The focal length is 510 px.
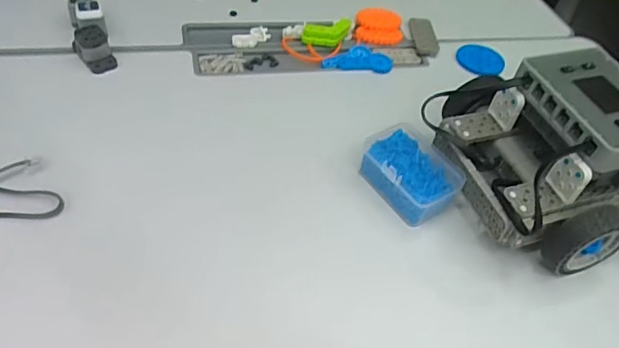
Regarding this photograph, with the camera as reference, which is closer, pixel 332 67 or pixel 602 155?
pixel 602 155

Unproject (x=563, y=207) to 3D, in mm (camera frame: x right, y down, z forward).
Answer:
(180, 24, 363)

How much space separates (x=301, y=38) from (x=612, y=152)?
1.036ft

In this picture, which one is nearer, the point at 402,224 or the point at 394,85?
the point at 402,224

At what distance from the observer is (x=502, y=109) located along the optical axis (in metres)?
0.403

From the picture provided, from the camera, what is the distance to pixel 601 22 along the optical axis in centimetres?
161.1

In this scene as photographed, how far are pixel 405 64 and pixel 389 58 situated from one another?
1.9 centimetres

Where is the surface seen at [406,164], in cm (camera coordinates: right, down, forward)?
(7.6, -0.7, 40.0)

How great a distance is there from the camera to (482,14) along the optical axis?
1.992 ft

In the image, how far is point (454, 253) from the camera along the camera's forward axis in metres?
0.385

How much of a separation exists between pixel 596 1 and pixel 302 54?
4.877 ft

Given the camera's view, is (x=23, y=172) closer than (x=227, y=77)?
Yes

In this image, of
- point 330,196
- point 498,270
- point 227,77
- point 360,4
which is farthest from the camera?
point 360,4

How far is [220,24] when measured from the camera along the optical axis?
1.791ft

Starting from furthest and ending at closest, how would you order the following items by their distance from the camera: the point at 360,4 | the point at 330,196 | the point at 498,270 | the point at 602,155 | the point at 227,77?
the point at 360,4 → the point at 227,77 → the point at 330,196 → the point at 498,270 → the point at 602,155

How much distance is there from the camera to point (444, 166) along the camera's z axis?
40.8 centimetres

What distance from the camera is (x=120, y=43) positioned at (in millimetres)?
497

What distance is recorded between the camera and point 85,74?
46.5cm

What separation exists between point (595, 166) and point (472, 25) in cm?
30.7

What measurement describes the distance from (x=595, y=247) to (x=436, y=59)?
0.257m

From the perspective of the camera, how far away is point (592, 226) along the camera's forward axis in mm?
338

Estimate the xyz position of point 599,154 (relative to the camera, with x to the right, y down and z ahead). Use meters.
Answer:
(0.189, -0.013, 0.334)

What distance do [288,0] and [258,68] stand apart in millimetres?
129
